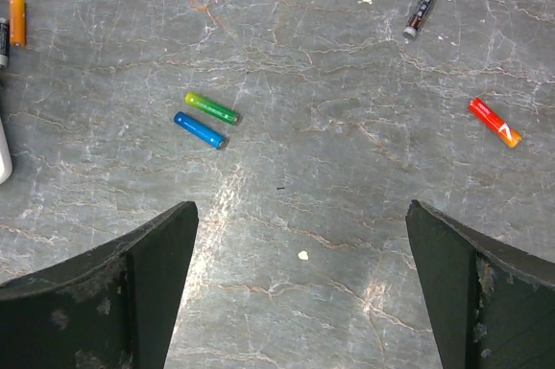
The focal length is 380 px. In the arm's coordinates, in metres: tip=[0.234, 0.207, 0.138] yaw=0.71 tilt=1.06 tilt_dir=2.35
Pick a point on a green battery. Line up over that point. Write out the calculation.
Green battery: pixel (195, 100)
Where the gripper would land: (321, 218)
Offset right in the picture ≈ -0.093 m
Offset up in the picture ≈ 0.089 m
Picture right, in the arm's axes = (cos(yaw), sin(yaw)) = (cos(0.71), sin(0.71)) = (0.758, 0.652)
Picture up, in the arm's axes = (-sin(yaw), cos(yaw)) = (-0.652, 0.758)
Move = offset right × picture right + offset up × picture up = -0.093 × (0.758, 0.652) + 0.089 × (-0.652, 0.758) = (-0.129, 0.007) m
New position = tip + move = (0.234, 0.207) + (-0.129, 0.007) = (0.105, 0.214) m
Length of the move = √((-0.129)² + 0.007²) = 0.129 m
Lined up before the move (within 0.02 m)? 0.129 ≥ 0.02, so no
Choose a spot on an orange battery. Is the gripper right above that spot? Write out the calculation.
Orange battery: pixel (478, 107)
Where the gripper would land: (321, 218)
Offset right in the picture ≈ 0.114 m
Offset up in the picture ≈ 0.076 m
Picture right, in the arm's axes = (cos(yaw), sin(yaw)) = (cos(0.71), sin(0.71)) = (0.758, 0.652)
Picture up, in the arm's axes = (-sin(yaw), cos(yaw)) = (-0.652, 0.758)
Move = offset right × picture right + offset up × picture up = 0.114 × (0.758, 0.652) + 0.076 × (-0.652, 0.758) = (0.037, 0.132) m
New position = tip + move = (0.234, 0.207) + (0.037, 0.132) = (0.271, 0.339) m
Length of the move = √(0.037² + 0.132²) = 0.137 m
Lined up (within 0.02 m)? 0.137 ≥ 0.02, so no
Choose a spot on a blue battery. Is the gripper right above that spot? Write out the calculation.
Blue battery: pixel (184, 120)
Where the gripper would land: (321, 218)
Offset right in the picture ≈ -0.101 m
Offset up in the picture ≈ 0.075 m
Picture right, in the arm's axes = (cos(yaw), sin(yaw)) = (cos(0.71), sin(0.71)) = (0.758, 0.652)
Picture up, in the arm's axes = (-sin(yaw), cos(yaw)) = (-0.652, 0.758)
Move = offset right × picture right + offset up × picture up = -0.101 × (0.758, 0.652) + 0.075 × (-0.652, 0.758) = (-0.125, -0.009) m
New position = tip + move = (0.234, 0.207) + (-0.125, -0.009) = (0.109, 0.198) m
Length of the move = √((-0.125)² + (-0.009)²) = 0.125 m
Lined up (within 0.02 m)? 0.125 ≥ 0.02, so no
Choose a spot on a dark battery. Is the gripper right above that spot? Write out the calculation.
Dark battery: pixel (425, 4)
Where the gripper would land: (321, 218)
Offset right in the picture ≈ 0.082 m
Offset up in the picture ≈ 0.157 m
Picture right, in the arm's axes = (cos(yaw), sin(yaw)) = (cos(0.71), sin(0.71)) = (0.758, 0.652)
Picture up, in the arm's axes = (-sin(yaw), cos(yaw)) = (-0.652, 0.758)
Move = offset right × picture right + offset up × picture up = 0.082 × (0.758, 0.652) + 0.157 × (-0.652, 0.758) = (-0.040, 0.172) m
New position = tip + move = (0.234, 0.207) + (-0.040, 0.172) = (0.194, 0.379) m
Length of the move = √((-0.040)² + 0.172²) = 0.177 m
Lined up (within 0.02 m)? 0.177 ≥ 0.02, so no
